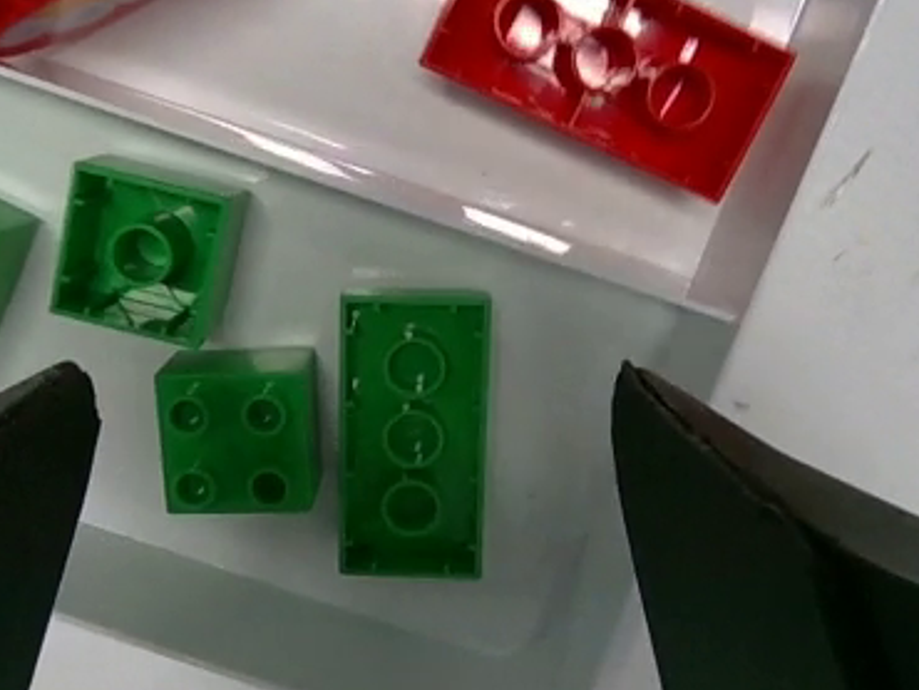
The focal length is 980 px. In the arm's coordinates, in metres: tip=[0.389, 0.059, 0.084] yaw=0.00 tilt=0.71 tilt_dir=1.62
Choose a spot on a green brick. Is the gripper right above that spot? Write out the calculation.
Green brick: at (418, 346)
Where the gripper would land: (375, 309)
Error right in the picture ~ 0.009 m
Error up in the picture ~ -0.008 m
Picture right, in the arm's axes = (cos(yaw), sin(yaw)) = (cos(0.00), sin(0.00)) = (1.000, 0.000)
Picture up, in the arm's axes = (-sin(yaw), cos(yaw)) = (0.000, 1.000)
Move = error right * picture right + error up * picture up = 0.009 * (1.000, 0.000) + (-0.008) * (0.000, 1.000) = (0.009, -0.008) m
Goal = tip + move = (0.389, 0.059) + (0.009, -0.008) = (0.398, 0.051) m
Length of the move = sqrt(0.009**2 + (-0.008)**2) = 0.012 m
Lined up (within 0.02 m)? 0.012 < 0.02, so yes
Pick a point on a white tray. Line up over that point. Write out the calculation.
White tray: at (279, 60)
Where the gripper would land: (375, 309)
Error right in the picture ~ -0.022 m
Error up in the picture ~ 0.052 m
Picture right, in the arm's axes = (cos(yaw), sin(yaw)) = (cos(0.00), sin(0.00)) = (1.000, 0.000)
Picture up, in the arm's axes = (-sin(yaw), cos(yaw)) = (0.000, 1.000)
Move = error right * picture right + error up * picture up = -0.022 * (1.000, 0.000) + 0.052 * (0.000, 1.000) = (-0.022, 0.052) m
Goal = tip + move = (0.389, 0.059) + (-0.022, 0.052) = (0.367, 0.111) m
Length of the move = sqrt((-0.022)**2 + 0.052**2) = 0.056 m
Lined up before moving (within 0.02 m)? 0.056 >= 0.02, so no
